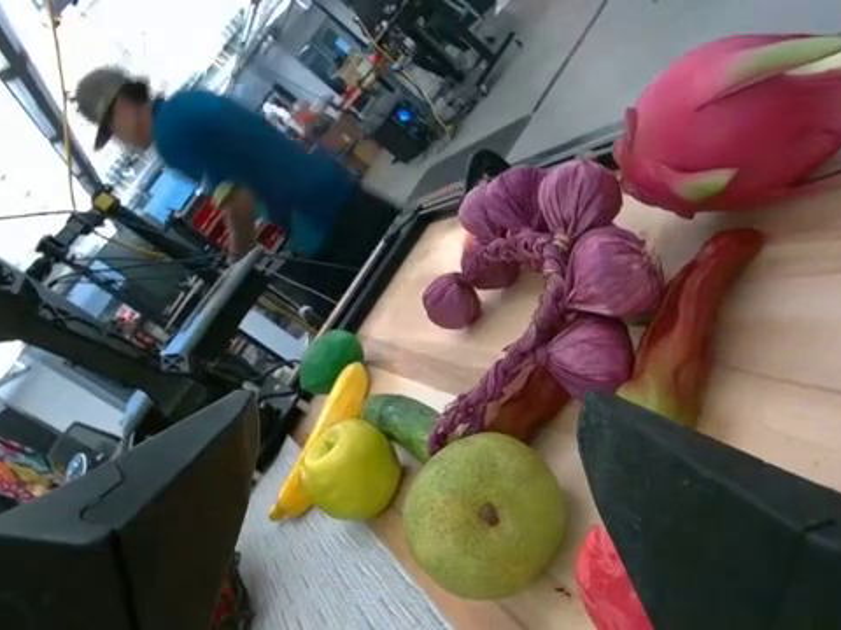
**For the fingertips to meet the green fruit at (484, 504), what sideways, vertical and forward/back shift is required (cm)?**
4.5 cm to the right, 12.1 cm down and 12.3 cm forward, relative to the hand.

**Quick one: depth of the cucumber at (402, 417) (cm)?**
About 43.0 cm.

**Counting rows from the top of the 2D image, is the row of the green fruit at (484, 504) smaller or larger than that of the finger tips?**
The row number is larger for the green fruit at (484, 504).

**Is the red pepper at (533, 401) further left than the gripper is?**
No

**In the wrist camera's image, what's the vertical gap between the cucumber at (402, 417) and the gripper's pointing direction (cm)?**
About 16.8 cm down.

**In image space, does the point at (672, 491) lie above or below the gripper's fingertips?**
The point at (672, 491) appears below the gripper's fingertips in the frame.

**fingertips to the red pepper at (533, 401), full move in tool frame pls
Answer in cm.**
In the end effector's own frame, reaching the red pepper at (533, 401) takes a move of 8.5 cm to the right, 10.6 cm down and 19.3 cm forward.

